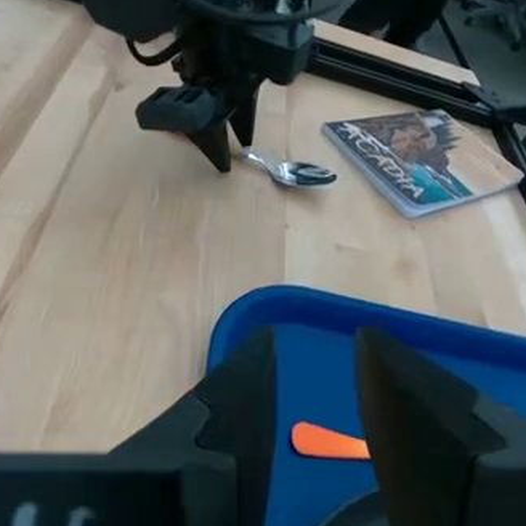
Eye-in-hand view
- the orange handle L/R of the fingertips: Right.
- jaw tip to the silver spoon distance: 398 mm.
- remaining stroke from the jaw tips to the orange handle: 170 mm.
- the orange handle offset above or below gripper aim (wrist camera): Down by 169 mm.
